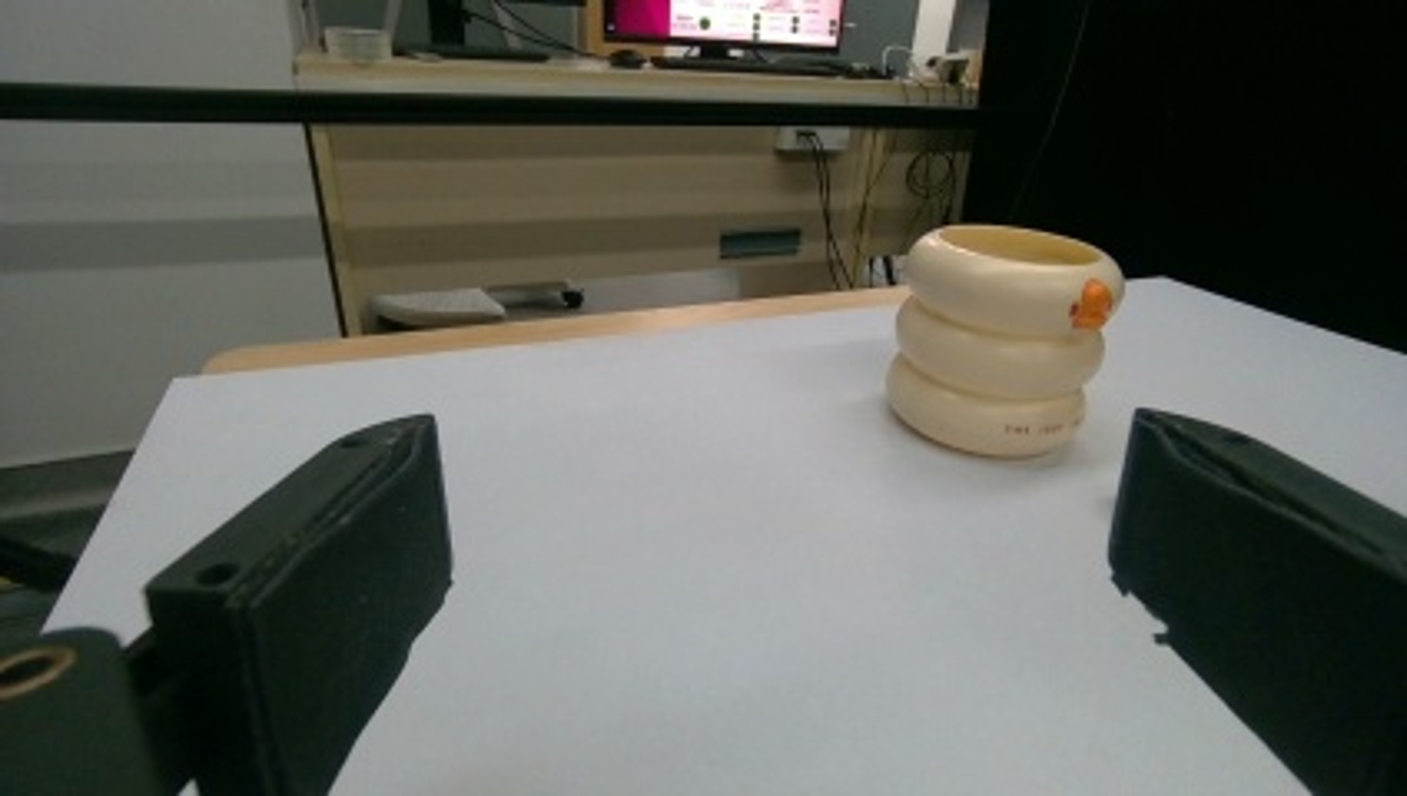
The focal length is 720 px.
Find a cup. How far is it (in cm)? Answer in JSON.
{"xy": [1000, 343], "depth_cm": 33.6}
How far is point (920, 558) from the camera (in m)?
0.290
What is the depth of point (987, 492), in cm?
33.7
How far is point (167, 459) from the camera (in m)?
0.325
